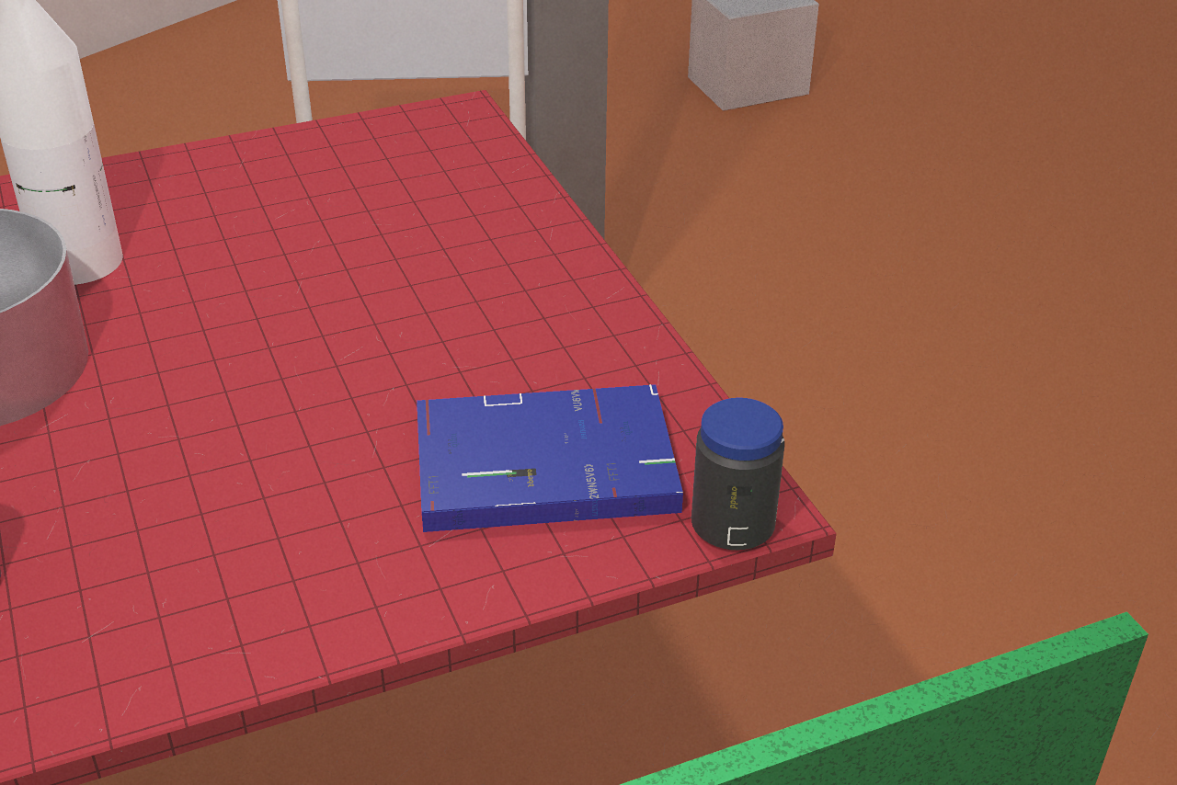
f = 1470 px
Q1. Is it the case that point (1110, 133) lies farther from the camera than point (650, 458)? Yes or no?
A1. Yes.

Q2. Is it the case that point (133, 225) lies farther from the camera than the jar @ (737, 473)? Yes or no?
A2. Yes.

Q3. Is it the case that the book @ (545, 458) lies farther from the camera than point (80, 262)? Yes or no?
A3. No.

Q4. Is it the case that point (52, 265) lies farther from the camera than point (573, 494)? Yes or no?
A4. Yes.

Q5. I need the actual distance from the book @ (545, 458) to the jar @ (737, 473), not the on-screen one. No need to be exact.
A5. 0.2 m.

